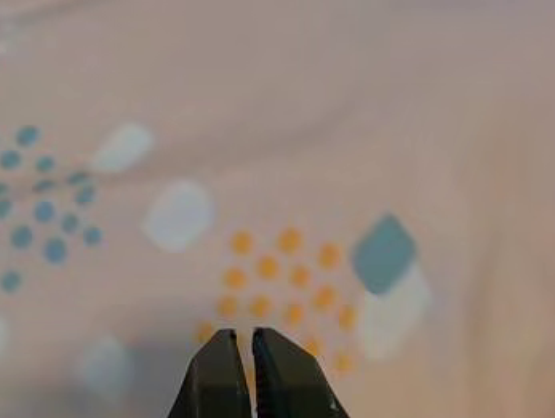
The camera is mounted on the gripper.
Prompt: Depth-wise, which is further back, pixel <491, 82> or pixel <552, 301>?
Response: Pixel <491, 82>

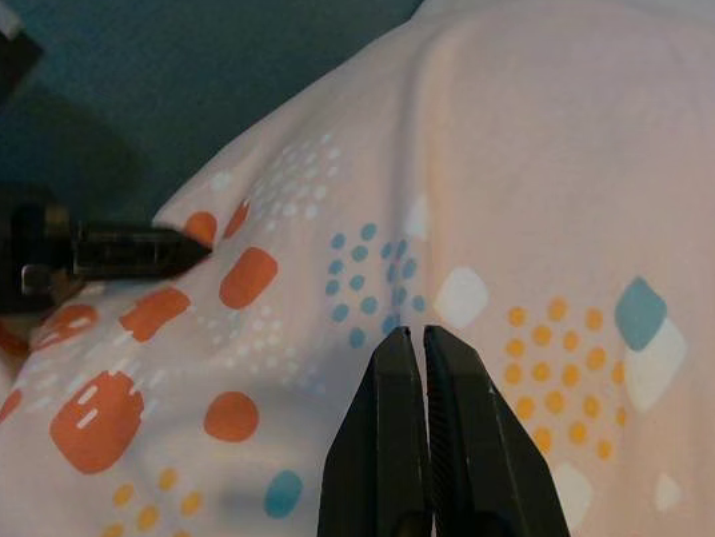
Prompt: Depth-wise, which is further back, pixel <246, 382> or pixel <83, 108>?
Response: Pixel <83, 108>

